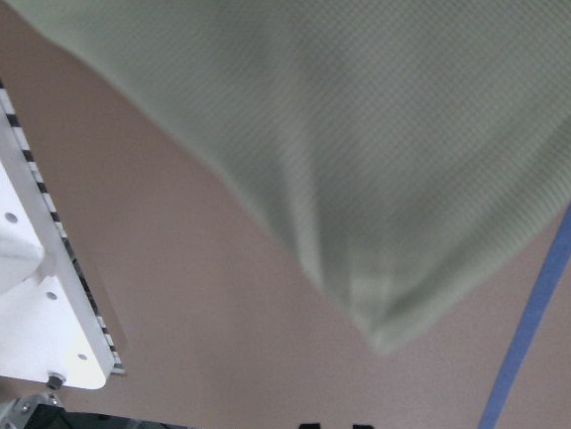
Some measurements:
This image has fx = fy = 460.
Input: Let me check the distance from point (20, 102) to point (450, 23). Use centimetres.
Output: 18.9 cm.
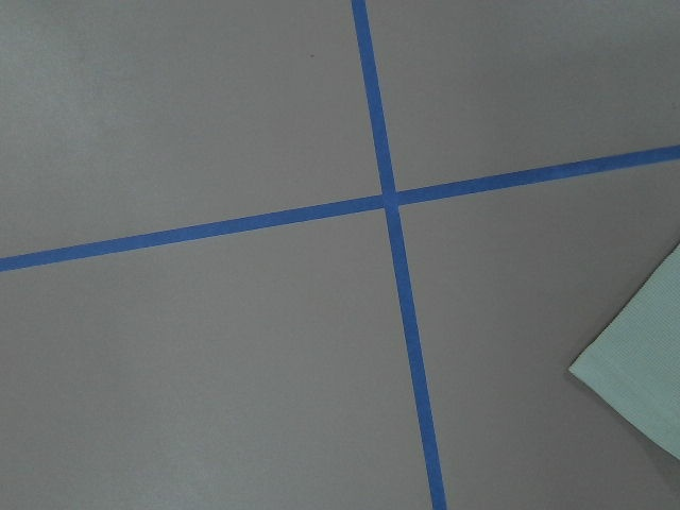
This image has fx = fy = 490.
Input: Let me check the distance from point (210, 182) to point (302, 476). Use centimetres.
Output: 22.4 cm.
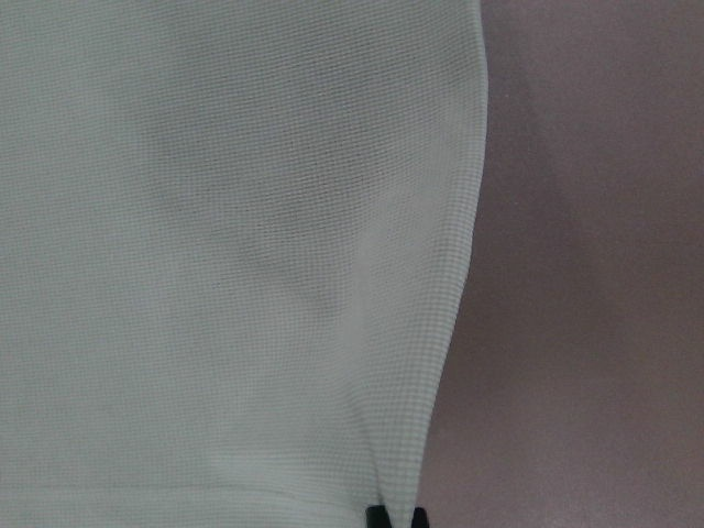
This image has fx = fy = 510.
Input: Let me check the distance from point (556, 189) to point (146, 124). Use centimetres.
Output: 18.4 cm.
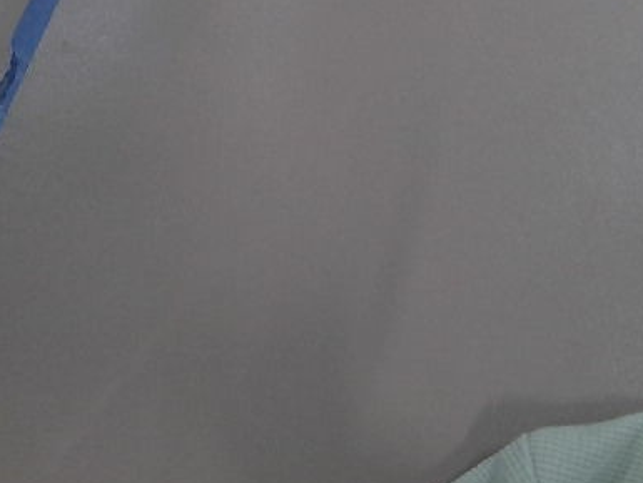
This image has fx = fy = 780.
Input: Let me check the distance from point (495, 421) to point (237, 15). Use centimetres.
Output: 16.8 cm.
